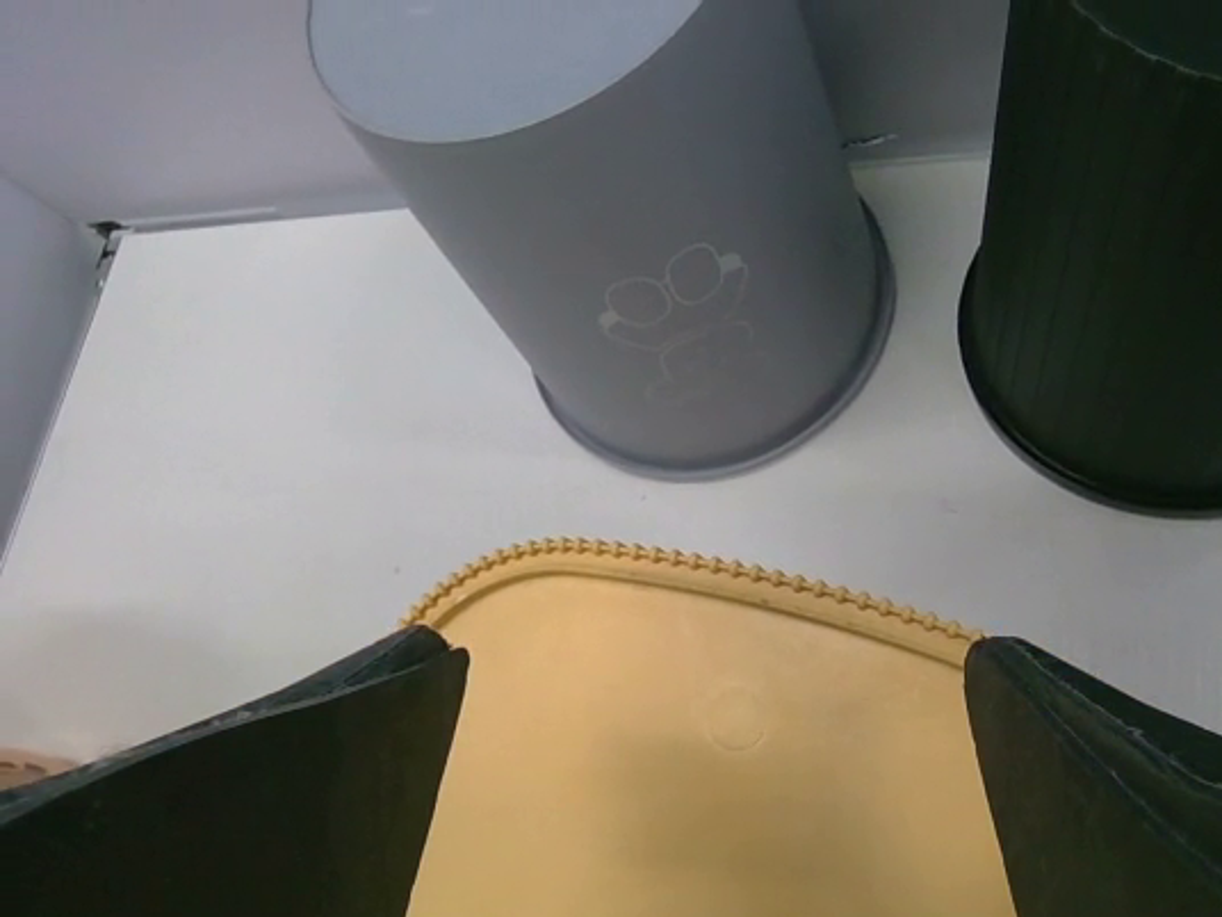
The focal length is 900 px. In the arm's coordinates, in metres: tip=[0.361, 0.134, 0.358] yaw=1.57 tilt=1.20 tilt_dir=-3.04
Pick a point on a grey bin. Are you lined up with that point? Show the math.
Grey bin: at (625, 172)
Where the gripper would land, going straight down: (776, 700)
Gap right in the picture ≈ -0.070 m
Gap up in the picture ≈ 0.213 m
Picture right, in the arm's axes = (cos(yaw), sin(yaw)) = (cos(1.57), sin(1.57)) = (0.001, 1.000)
Picture up, in the arm's axes = (-sin(yaw), cos(yaw)) = (-1.000, 0.001)
Move = gap right × picture right + gap up × picture up = -0.070 × (0.001, 1.000) + 0.213 × (-1.000, 0.001) = (-0.213, -0.070) m
Target = tip + move = (0.361, 0.134) + (-0.213, -0.070) = (0.148, 0.064) m
Length of the move = √((-0.213)² + (-0.070)²) = 0.224 m
Lined up (within 0.02 m)? 0.224 ≥ 0.02, so no
